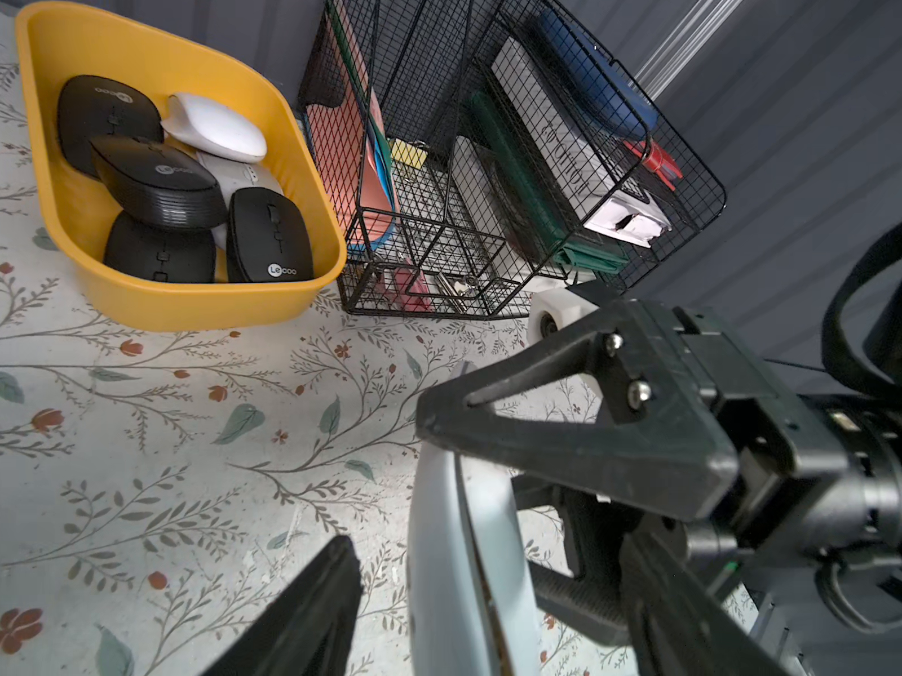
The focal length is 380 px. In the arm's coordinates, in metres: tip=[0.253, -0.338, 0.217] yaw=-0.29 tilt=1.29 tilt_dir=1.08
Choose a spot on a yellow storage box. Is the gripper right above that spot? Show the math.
Yellow storage box: pixel (192, 305)
Where the gripper would land: (487, 551)
Error right in the picture: about -0.120 m
Error up in the picture: about 0.146 m
Picture right, in the arm's axes = (cos(yaw), sin(yaw)) = (cos(-0.29), sin(-0.29)) = (0.958, -0.286)
Picture up, in the arm's axes = (-sin(yaw), cos(yaw)) = (0.286, 0.958)
Move = error right * picture right + error up * picture up = -0.120 * (0.958, -0.286) + 0.146 * (0.286, 0.958) = (-0.073, 0.174) m
Target = tip + move = (0.253, -0.338) + (-0.073, 0.174) = (0.180, -0.164) m
Distance to move = sqrt((-0.073)^2 + 0.174^2) = 0.189 m
Lined up (within 0.02 m)? 0.189 >= 0.02, so no
